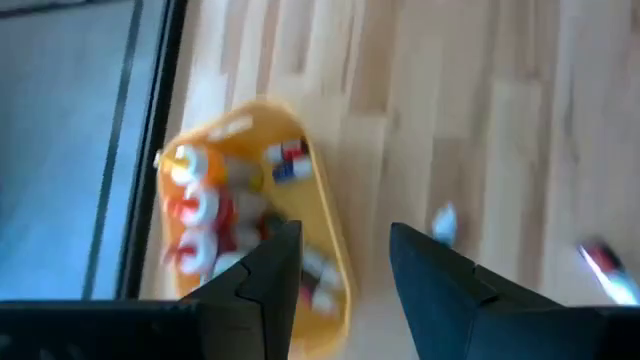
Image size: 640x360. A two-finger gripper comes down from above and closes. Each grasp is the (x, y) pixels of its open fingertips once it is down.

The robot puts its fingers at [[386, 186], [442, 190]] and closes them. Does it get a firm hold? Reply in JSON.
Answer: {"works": false, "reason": "misses"}

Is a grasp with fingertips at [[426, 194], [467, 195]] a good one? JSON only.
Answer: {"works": false, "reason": "misses"}

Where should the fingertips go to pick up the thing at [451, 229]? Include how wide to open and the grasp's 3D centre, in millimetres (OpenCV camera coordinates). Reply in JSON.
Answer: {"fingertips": [[422, 225], [471, 227]], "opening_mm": 38, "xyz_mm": [102, 35, 266]}

